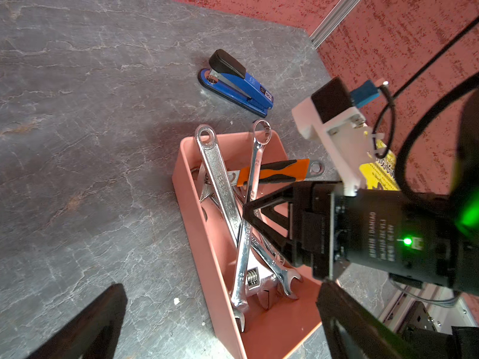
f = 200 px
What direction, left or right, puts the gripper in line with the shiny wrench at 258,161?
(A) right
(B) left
A
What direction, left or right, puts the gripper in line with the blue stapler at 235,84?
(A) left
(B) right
B
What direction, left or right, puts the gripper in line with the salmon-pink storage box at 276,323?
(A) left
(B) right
B
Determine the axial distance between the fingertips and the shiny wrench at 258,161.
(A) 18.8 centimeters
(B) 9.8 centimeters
A
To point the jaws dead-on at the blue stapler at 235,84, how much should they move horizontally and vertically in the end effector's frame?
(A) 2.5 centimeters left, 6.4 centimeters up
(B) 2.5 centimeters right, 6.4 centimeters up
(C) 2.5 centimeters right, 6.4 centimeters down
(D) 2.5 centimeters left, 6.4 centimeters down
B
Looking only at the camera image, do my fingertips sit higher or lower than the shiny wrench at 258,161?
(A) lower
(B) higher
A
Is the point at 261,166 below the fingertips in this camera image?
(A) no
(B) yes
A
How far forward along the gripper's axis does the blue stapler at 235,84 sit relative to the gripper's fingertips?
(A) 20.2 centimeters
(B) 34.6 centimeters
B
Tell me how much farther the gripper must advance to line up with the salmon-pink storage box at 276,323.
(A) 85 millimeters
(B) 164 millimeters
A
